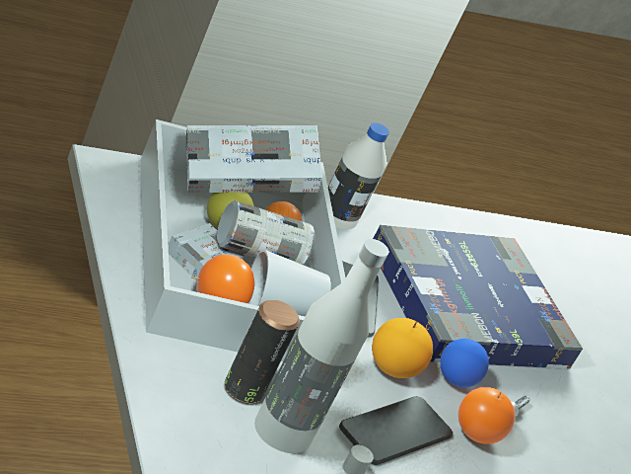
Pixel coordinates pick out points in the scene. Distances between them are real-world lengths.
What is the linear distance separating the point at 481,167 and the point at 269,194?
93.74 inches

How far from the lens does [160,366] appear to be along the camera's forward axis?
192.3 centimetres

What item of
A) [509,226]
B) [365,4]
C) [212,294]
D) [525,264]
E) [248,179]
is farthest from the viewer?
[365,4]

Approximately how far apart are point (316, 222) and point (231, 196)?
14.8cm

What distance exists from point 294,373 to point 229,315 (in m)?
0.17

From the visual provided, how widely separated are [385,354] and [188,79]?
1223 millimetres

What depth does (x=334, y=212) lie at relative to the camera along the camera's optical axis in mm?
2306

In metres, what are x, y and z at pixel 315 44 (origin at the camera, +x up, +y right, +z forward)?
(0.390, 0.001, 3.139)

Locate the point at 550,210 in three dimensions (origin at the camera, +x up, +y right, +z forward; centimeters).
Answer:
(7.7, 69.6, 457.4)

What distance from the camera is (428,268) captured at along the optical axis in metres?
2.24

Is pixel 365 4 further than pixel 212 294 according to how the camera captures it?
Yes

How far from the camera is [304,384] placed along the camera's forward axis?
5.989 feet

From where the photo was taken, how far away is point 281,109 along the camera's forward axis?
10.576 feet

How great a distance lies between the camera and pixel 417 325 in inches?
81.33

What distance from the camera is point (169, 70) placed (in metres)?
3.23

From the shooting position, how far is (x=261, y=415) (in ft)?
6.19

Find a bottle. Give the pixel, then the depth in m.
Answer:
(319,357), 1.800 m

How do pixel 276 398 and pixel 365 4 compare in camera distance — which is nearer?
pixel 276 398

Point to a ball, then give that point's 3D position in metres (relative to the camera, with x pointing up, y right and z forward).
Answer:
(464, 362), at (-0.169, 0.201, 2.078)
